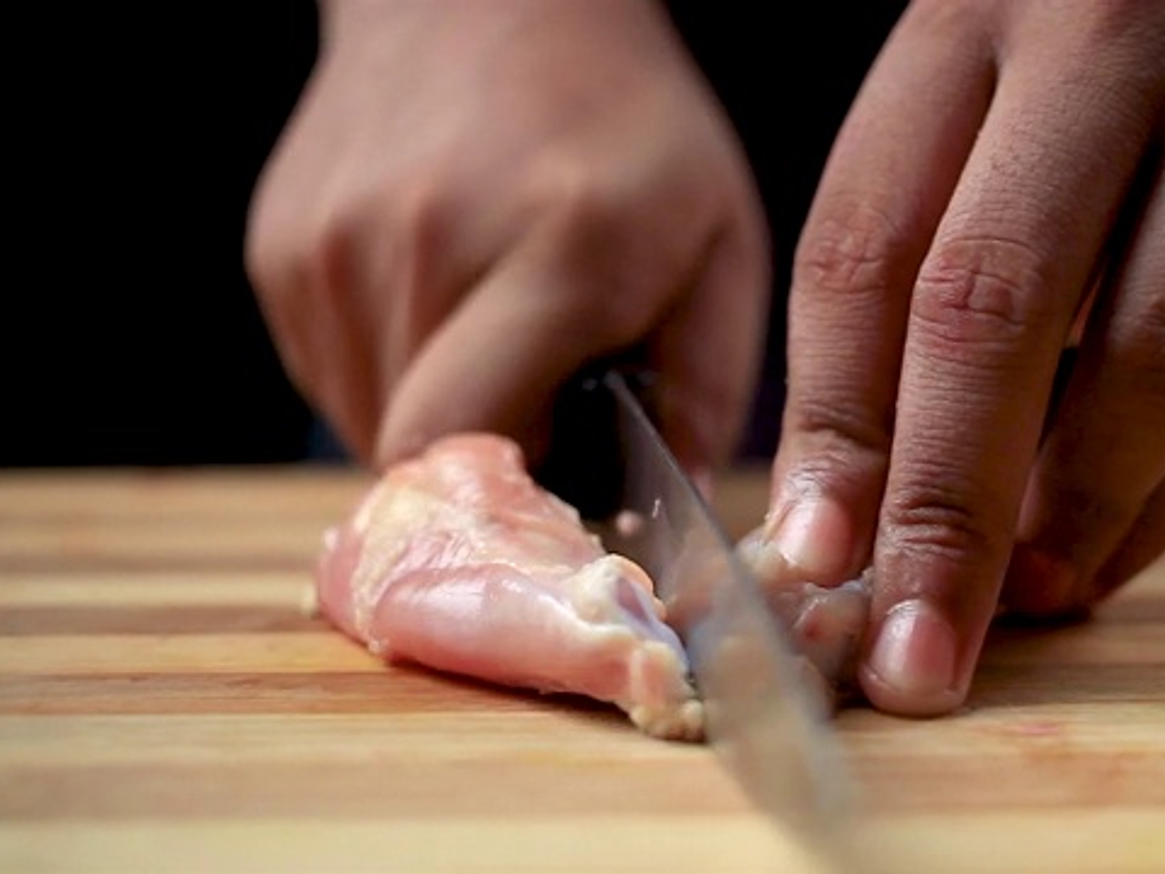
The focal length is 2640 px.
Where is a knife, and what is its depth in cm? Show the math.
Location: (705, 600)
Endpoints: (578, 377), (840, 848)
Apparent size = sqrt((840 - 578)^2 + (848 - 377)^2) = 539 px
True size: about 7.5 cm
Depth = focal length * true size / apparent size = 2640 * 7.5 / 539 = 36.7 cm
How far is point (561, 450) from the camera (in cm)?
47.4
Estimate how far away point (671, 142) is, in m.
0.498
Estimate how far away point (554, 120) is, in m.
0.497
